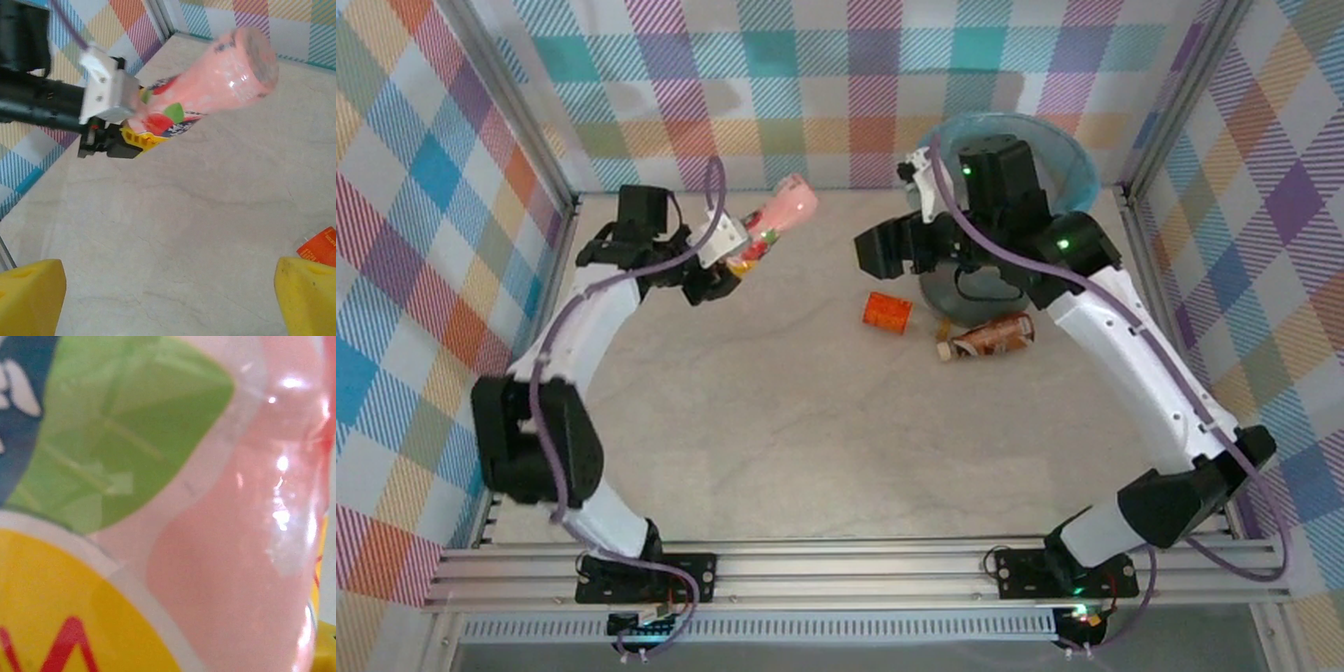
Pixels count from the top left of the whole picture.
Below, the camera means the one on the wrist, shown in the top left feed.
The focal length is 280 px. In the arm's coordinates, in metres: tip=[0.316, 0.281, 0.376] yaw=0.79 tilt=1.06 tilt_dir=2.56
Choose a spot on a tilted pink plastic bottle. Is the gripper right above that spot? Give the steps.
Tilted pink plastic bottle: at (224, 77)
Where the gripper would land: (255, 325)
Gap right in the image ≈ 0.028 m, ignoring height (the point only appears left of the landing spot because of the viewpoint)
Gap up in the image ≈ 0.168 m
Image right, in the arm's axes = (cos(yaw), sin(yaw)) = (cos(0.79), sin(0.79)) = (0.704, 0.710)
Image up, in the arm's axes = (-sin(yaw), cos(yaw)) = (-0.710, 0.704)
Move = gap right × image right + gap up × image up = 0.028 × (0.704, 0.710) + 0.168 × (-0.710, 0.704) = (-0.100, 0.138) m
Goal = tip + move = (0.316, 0.281) + (-0.100, 0.138) = (0.216, 0.419) m
Distance to move = √((-0.100)² + 0.138²) = 0.170 m
Lined up (within 0.02 m)? 0.170 ≥ 0.02, so no
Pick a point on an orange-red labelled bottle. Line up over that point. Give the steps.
Orange-red labelled bottle: at (332, 253)
Where the gripper would land: (255, 325)
Gap right in the image ≈ 0.109 m
Gap up in the image ≈ 0.072 m
Image right, in the arm's axes = (cos(yaw), sin(yaw)) = (cos(0.79), sin(0.79)) = (0.704, 0.710)
Image up, in the arm's axes = (-sin(yaw), cos(yaw)) = (-0.710, 0.704)
Move = gap right × image right + gap up × image up = 0.109 × (0.704, 0.710) + 0.072 × (-0.710, 0.704) = (0.026, 0.128) m
Goal = tip + move = (0.316, 0.281) + (0.026, 0.128) = (0.342, 0.409) m
Distance to move = √(0.026² + 0.128²) = 0.131 m
Already lined up (within 0.02 m)? 0.131 ≥ 0.02, so no
